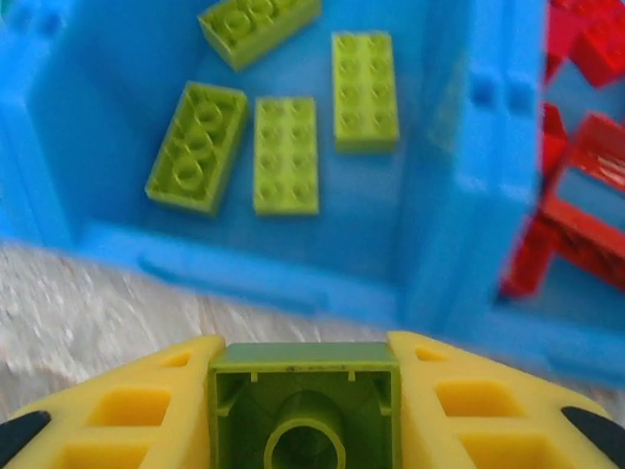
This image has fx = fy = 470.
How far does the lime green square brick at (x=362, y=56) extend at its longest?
Around 65 mm long.
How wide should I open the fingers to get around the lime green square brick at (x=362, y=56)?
About 31 mm.
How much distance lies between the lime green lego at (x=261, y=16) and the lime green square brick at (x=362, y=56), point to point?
It comes to 61 mm.
